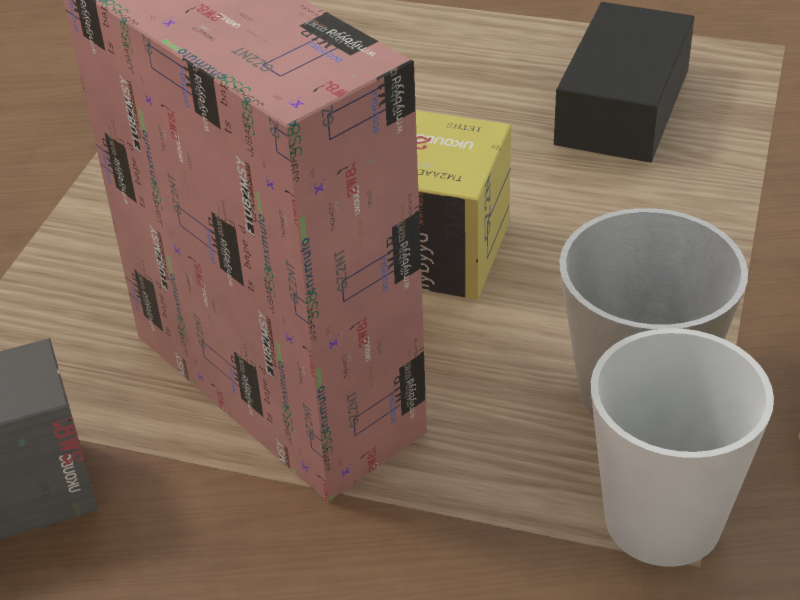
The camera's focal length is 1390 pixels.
Q: Quick one: depth of pixel (74, 476) in cm? Leave out the unit.
A: 62.3
Q: What depth does the camera see the cup seen at (646, 281) at in cm? Leave out the unit.
A: 68.3
Q: What distance separates pixel (33, 489) from the camera in cm? Leave out the unit.
A: 61.9
Q: What is the depth value of the box seen at (623, 81) in cm? Leave out the unit.
A: 81.7
Q: How far does pixel (307, 156) lie from the point of view of this shot in cm? Leave out the unit.
A: 51.6
Q: Can you measure the cup seen at (646, 281) to the box seen at (623, 81) in cm? Leave out the unit.
A: 17.9
Q: how far away is pixel (235, 279) from the camera in this shot
(Unit: cm) Leave out the unit.
A: 59.9
